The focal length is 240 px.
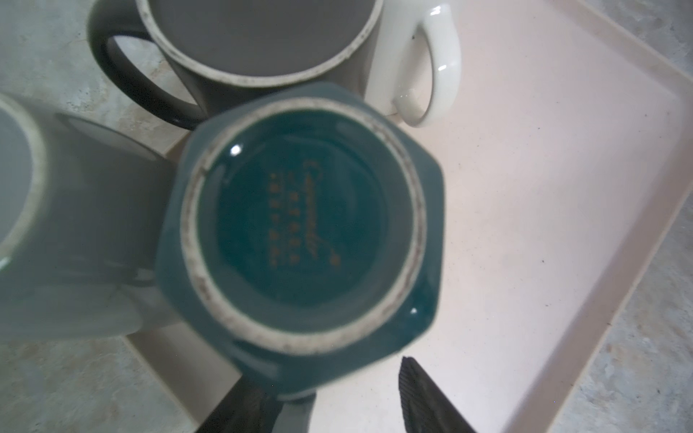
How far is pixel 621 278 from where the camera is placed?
0.509ft

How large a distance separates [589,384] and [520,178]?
0.422 feet

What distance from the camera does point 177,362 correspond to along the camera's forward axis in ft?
0.471

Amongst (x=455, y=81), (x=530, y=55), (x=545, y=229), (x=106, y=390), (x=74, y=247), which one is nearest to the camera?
(x=74, y=247)

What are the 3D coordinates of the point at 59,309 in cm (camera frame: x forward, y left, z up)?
(6.8, 7.8, -2.0)

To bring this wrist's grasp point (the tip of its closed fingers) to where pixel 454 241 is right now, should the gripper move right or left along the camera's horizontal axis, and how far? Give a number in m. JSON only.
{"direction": "right", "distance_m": 0.081}

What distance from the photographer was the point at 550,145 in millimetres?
177

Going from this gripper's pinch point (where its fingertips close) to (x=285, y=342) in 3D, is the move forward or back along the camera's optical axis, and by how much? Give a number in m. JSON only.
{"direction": "back", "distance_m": 0.052}

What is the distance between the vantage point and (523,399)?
14.5cm

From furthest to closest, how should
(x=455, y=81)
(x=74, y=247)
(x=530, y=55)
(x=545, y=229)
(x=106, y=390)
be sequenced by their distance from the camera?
(x=530, y=55) → (x=545, y=229) → (x=106, y=390) → (x=455, y=81) → (x=74, y=247)

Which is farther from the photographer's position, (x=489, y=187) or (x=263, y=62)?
(x=489, y=187)

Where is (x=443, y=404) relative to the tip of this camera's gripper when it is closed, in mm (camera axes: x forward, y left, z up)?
(-26, -31, 5)

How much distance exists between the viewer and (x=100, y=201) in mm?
65

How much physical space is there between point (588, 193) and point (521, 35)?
0.127 meters

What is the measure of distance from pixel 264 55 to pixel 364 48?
32 mm

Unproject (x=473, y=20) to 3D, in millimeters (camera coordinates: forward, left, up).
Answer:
(196, -112, 160)

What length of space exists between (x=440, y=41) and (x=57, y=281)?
0.161 metres

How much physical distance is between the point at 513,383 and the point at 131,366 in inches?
9.10

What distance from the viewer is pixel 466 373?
0.481 ft

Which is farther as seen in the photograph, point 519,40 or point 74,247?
point 519,40

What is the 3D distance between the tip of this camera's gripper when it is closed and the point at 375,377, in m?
0.065

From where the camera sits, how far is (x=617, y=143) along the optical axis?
178mm

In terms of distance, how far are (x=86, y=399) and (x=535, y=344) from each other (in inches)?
10.72

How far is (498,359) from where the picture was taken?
149mm

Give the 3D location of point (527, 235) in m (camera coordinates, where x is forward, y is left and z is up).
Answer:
(0.164, -0.131, -0.003)

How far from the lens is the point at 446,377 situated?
146 mm

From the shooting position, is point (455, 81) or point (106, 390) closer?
point (455, 81)
